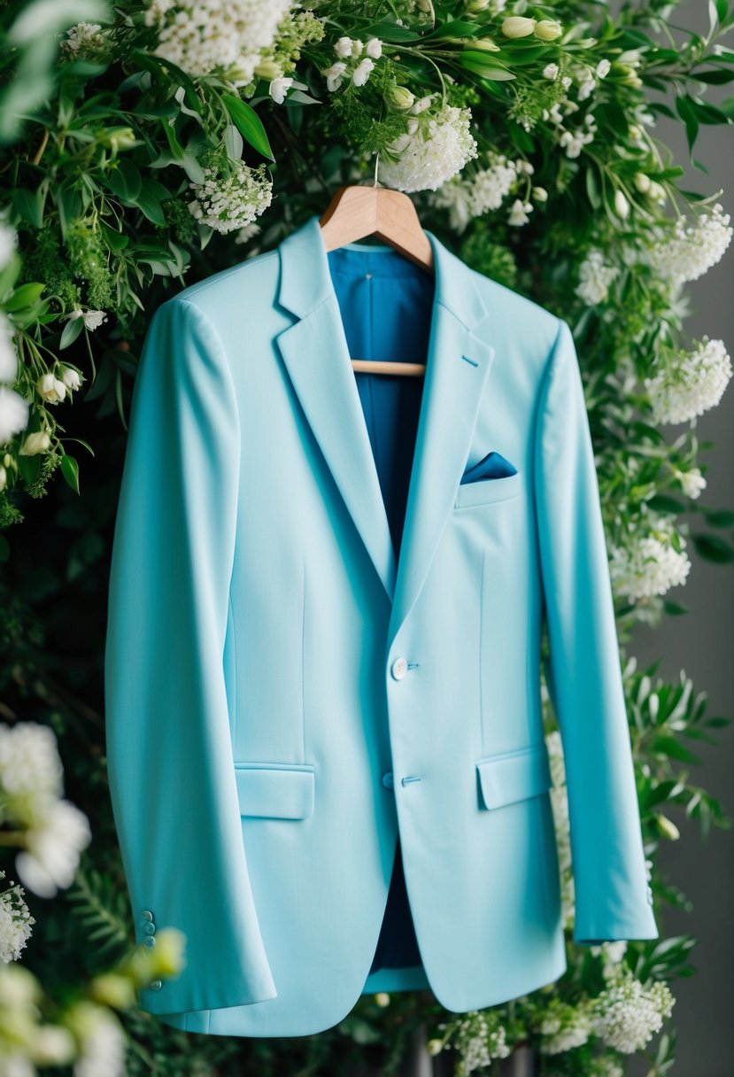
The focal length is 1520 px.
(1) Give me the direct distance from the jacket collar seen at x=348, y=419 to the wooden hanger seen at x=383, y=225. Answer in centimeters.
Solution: Roughly 21.1 cm.
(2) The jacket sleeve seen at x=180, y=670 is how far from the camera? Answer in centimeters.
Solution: Roughly 127.8 cm.
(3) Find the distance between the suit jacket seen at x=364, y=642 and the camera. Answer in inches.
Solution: Roughly 53.4 in.
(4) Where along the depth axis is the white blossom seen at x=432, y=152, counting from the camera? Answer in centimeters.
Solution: Roughly 138.9 cm.
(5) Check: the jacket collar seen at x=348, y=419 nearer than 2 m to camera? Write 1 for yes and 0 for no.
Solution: 1
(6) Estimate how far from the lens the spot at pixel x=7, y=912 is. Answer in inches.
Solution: Roughly 51.1 in.
